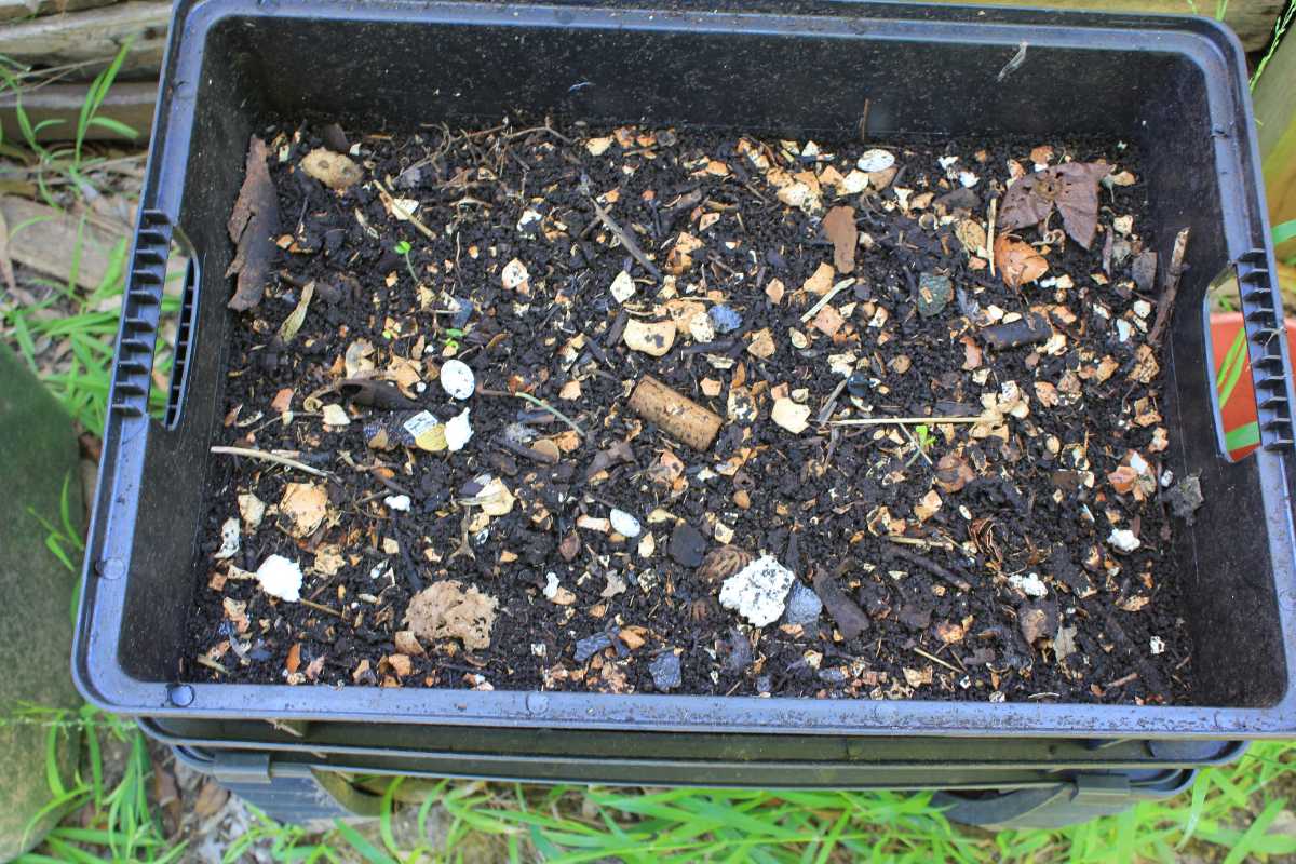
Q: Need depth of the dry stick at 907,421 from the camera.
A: 80.8 cm
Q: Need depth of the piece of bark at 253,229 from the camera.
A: 82.8 cm
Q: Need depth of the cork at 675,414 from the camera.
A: 80.2 cm
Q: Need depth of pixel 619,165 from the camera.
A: 85.8 cm
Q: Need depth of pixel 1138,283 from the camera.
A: 83.3 cm
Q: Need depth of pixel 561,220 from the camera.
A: 84.6 cm
